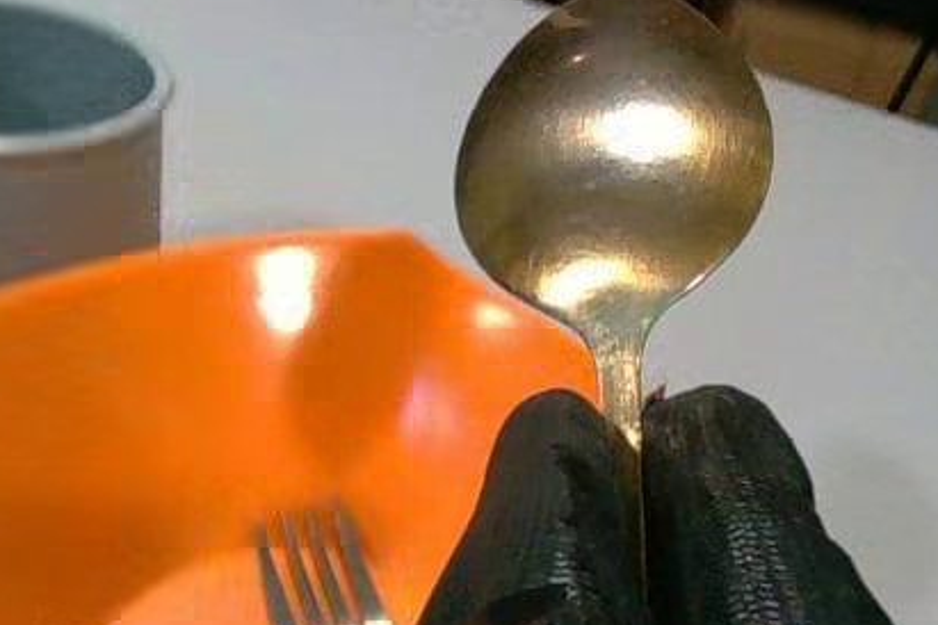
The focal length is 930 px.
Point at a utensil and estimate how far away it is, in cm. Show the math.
Location: (617, 142)
Opposite edges: (469, 122), (723, 256)
Apparent size = √((723 − 469)² + (256 − 122)²) = 287 px
Physical size ≈ 3.9 cm
Depth = focal length × physical size ÷ apparent size = 930 × 3.9 ÷ 287 = 12.6 cm
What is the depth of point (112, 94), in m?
0.250
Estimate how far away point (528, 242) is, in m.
0.121
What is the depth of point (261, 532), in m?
0.220
